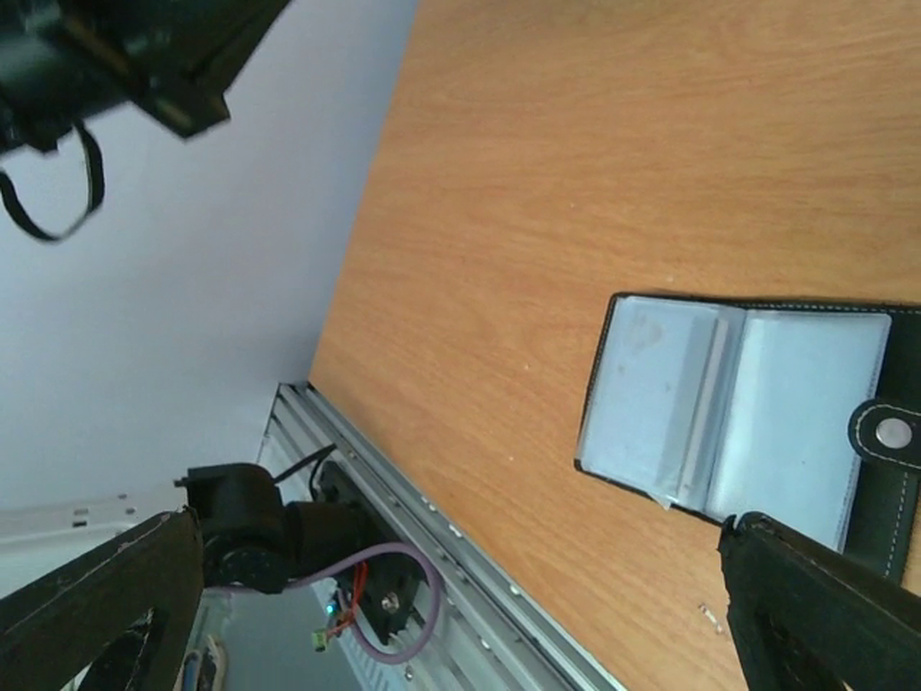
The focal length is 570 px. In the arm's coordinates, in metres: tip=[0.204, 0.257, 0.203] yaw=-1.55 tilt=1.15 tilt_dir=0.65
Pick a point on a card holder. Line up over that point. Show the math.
Card holder: at (871, 510)
Spot straight below the gripper: (877, 557)
Gap right in the picture ≈ 0.003 m
Gap up in the picture ≈ 0.016 m
Picture right, in the arm's axes = (cos(yaw), sin(yaw)) = (cos(-1.55), sin(-1.55)) = (0.021, -1.000)
Picture up, in the arm's axes = (-sin(yaw), cos(yaw)) = (1.000, 0.021)
Move = gap right · picture right + gap up · picture up = 0.003 · (0.021, -1.000) + 0.016 · (1.000, 0.021) = (0.016, -0.003) m
New position = tip + move = (0.204, 0.257) + (0.016, -0.003) = (0.220, 0.254) m
Distance to move = √(0.016² + (-0.003)²) = 0.016 m
Lined up already (within 0.02 m)? 0.016 < 0.02, so yes
